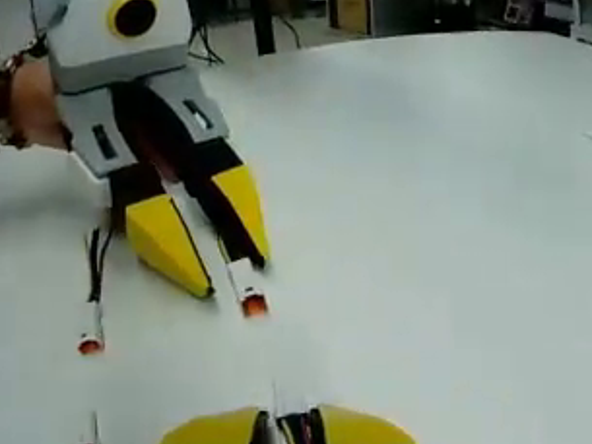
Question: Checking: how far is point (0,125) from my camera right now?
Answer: ~22.0 cm

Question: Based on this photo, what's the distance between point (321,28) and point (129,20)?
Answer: ~539.1 cm

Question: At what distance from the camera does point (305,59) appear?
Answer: ~57.8 cm

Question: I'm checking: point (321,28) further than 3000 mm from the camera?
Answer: yep

